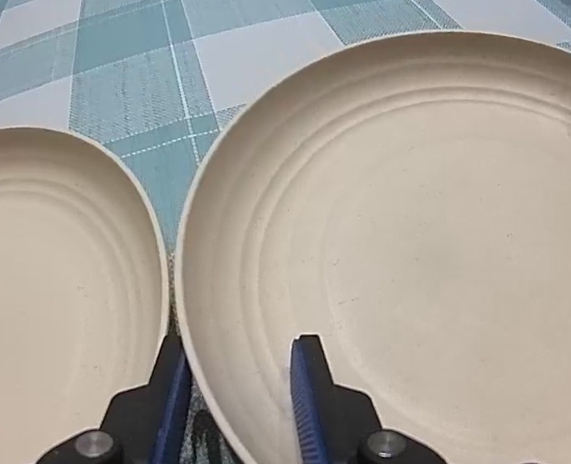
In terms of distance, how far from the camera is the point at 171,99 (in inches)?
9.29

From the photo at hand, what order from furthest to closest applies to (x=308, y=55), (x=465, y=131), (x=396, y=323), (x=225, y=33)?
1. (x=225, y=33)
2. (x=308, y=55)
3. (x=465, y=131)
4. (x=396, y=323)

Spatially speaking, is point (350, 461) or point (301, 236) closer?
point (350, 461)

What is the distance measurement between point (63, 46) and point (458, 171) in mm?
257

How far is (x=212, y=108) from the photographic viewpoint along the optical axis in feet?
0.75

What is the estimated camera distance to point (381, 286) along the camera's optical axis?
0.15 m

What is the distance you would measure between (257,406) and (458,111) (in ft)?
0.45

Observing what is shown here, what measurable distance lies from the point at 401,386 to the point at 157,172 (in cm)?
13.5

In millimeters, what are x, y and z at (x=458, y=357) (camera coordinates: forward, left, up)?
(135, -51, -36)

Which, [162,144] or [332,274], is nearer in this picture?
[332,274]

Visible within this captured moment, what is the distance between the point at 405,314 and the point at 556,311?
50 mm

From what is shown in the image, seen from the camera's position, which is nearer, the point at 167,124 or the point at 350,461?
the point at 350,461

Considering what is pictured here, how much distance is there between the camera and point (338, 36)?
0.844ft

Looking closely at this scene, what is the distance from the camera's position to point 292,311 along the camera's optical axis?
0.464 feet

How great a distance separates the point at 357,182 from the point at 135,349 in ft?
0.30

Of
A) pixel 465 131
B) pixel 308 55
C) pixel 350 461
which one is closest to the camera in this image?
pixel 350 461

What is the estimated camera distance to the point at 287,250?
0.15 meters

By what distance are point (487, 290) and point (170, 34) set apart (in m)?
0.23

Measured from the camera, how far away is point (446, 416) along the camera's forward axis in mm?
125

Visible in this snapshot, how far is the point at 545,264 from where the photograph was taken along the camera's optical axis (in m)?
0.15

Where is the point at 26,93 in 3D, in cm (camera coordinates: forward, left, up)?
(25.7, 15.3, 8.3)

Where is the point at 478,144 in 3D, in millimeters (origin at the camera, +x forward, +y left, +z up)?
(177, -74, 33)

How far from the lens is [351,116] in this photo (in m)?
0.18
